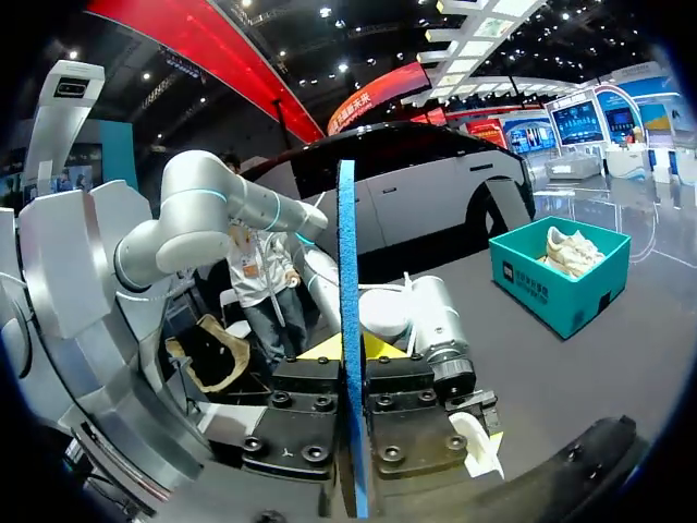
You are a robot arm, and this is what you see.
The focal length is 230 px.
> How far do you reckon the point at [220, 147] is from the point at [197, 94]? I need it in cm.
Approx. 217.2 cm
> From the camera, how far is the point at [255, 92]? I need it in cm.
Approx. 461.9 cm
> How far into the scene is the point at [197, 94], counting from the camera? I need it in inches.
Approx. 148.5 in
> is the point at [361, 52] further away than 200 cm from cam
Yep
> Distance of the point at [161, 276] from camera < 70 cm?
Yep
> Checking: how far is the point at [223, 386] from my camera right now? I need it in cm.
Approx. 126.9 cm
